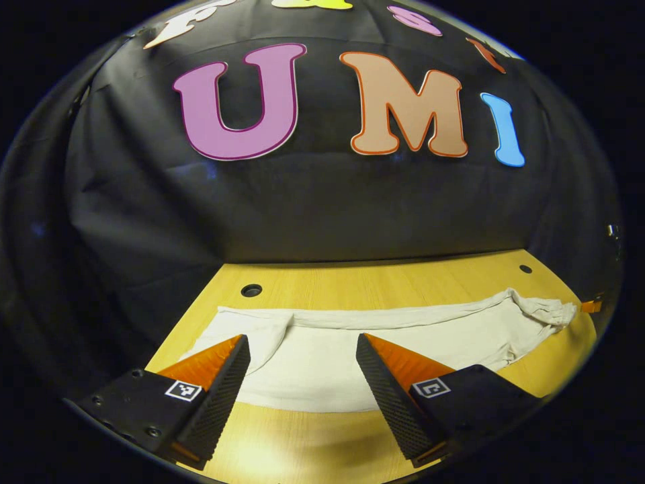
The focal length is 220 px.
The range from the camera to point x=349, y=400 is 23 centimeters.
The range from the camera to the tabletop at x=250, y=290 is 49 centimeters.
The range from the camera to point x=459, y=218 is 51 centimeters.
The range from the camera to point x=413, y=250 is 56 centimeters.
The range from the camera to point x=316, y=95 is 33 centimeters.
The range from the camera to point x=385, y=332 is 35 centimeters.
